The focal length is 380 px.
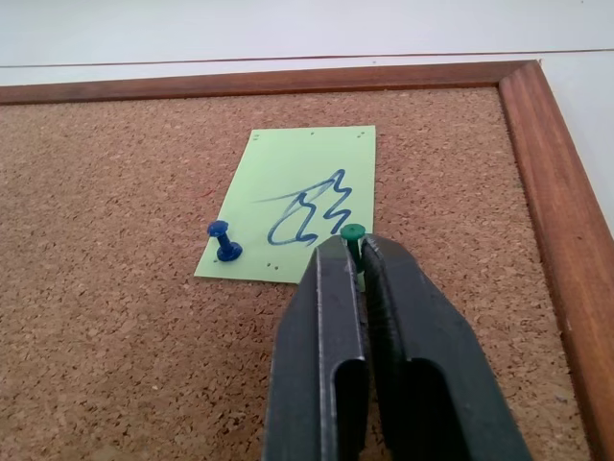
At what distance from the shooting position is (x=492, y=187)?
0.404ft

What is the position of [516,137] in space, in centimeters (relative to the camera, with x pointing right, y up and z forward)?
(7.7, 3.3, 13.4)

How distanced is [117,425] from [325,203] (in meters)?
0.09

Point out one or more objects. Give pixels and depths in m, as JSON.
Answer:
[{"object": "green note", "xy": [292, 206], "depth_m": 0.132}, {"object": "blue pushpin", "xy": [225, 242], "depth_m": 0.117}, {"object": "green pushpin", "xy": [352, 232], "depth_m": 0.107}]

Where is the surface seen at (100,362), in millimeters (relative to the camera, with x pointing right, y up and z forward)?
(-56, -37, 104)

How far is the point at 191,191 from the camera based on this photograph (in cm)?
14.4

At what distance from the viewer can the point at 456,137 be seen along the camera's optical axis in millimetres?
141

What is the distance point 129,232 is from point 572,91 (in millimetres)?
189

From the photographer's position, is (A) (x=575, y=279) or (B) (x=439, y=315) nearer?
(B) (x=439, y=315)

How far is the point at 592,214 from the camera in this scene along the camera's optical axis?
112 mm

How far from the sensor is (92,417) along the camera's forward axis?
95 mm

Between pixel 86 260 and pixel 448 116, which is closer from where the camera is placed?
pixel 86 260

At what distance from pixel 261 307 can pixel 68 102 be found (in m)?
0.18

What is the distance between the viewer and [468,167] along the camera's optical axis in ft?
0.43

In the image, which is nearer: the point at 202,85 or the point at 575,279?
the point at 575,279

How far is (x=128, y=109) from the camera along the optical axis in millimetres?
190

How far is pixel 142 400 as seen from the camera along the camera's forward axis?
3.78 inches
